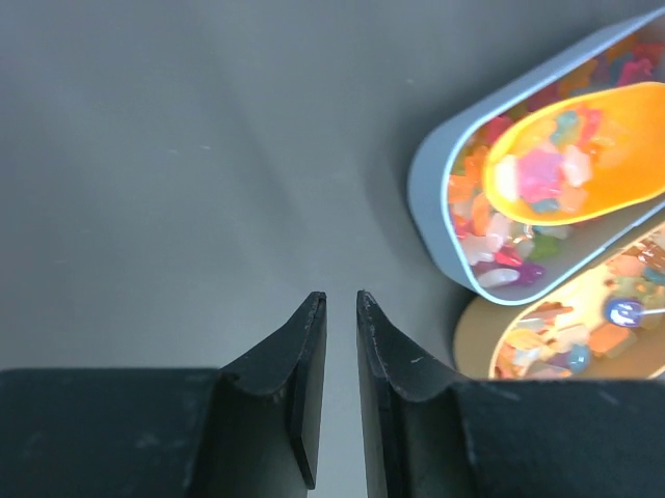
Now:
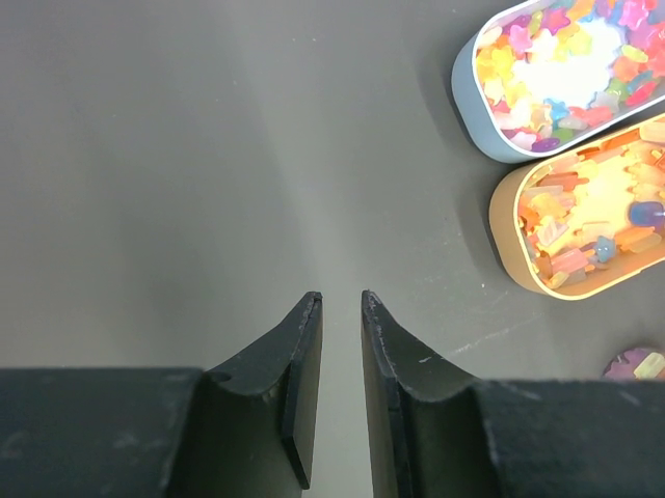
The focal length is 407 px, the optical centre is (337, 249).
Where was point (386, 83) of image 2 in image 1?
[315, 197]
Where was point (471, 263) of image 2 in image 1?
hidden
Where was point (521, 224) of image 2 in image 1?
hidden
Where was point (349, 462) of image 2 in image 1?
out of view
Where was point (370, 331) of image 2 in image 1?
on the gripper
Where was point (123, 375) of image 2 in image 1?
on the gripper
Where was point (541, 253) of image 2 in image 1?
hidden
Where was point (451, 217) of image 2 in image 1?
hidden
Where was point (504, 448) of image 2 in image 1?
on the gripper
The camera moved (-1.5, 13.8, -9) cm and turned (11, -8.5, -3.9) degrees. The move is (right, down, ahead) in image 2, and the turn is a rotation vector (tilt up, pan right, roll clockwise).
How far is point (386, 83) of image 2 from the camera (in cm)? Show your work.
Same point in image 1: (315, 197)
Lens distortion: small
Without the rotation = (315, 197) rotated by (-11, 8.5, 3.9) degrees = (377, 276)
Parallax in y = 276 − 83 = 193 px
Pixels from centre = 276 − 249 = 27 px
Depth = (focal length × move down − pixels from centre × move ahead) / parallax = (407 × 13.8 − 27 × (-9)) / 193 = (5616.6 − (-243)) / 193 = 5859.6 / 193 = 30.4 cm
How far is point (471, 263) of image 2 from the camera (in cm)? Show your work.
Same point in image 1: hidden, so can't triangulate
Estimated depth ≈ 31.7 cm
